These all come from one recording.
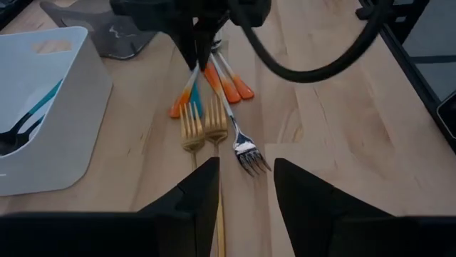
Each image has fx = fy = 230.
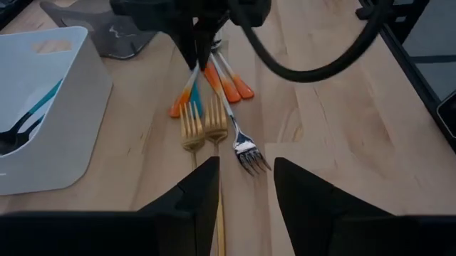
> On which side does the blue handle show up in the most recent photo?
left
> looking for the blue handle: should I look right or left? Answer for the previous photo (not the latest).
left
